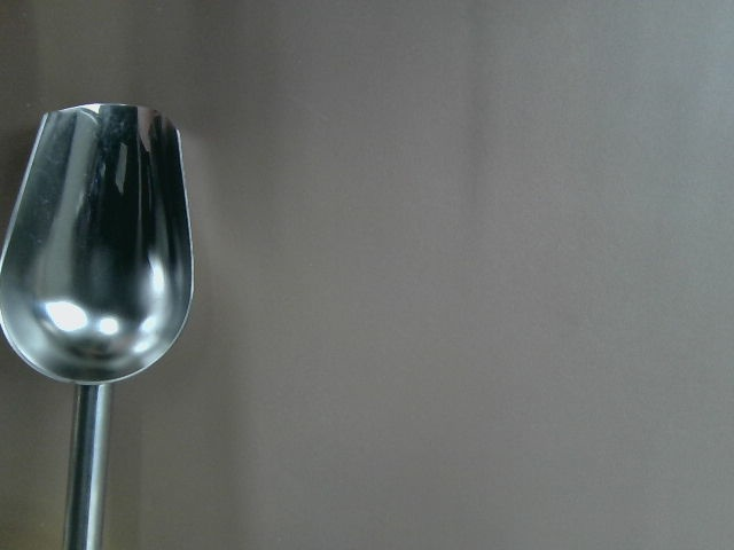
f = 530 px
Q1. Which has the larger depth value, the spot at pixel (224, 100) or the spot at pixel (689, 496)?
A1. the spot at pixel (689, 496)

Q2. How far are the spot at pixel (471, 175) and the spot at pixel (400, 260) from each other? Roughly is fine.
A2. 0.06 m

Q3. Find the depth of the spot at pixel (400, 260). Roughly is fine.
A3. 0.31 m

